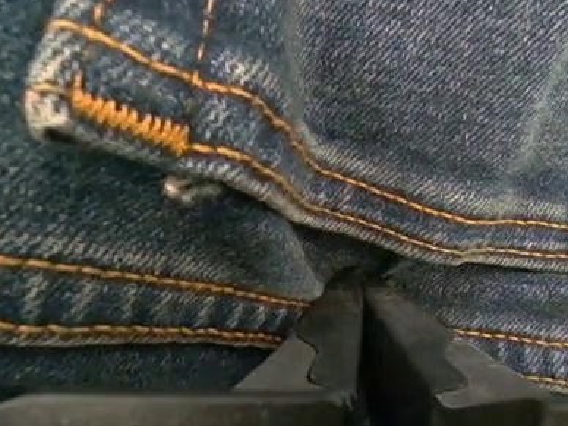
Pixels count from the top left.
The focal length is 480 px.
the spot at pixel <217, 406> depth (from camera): 34mm
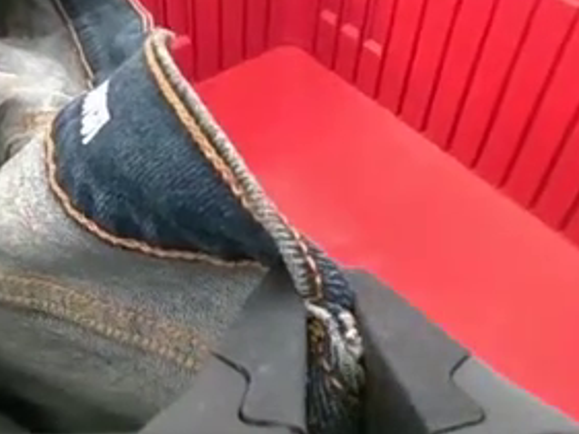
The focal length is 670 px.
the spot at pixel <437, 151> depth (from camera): 644mm
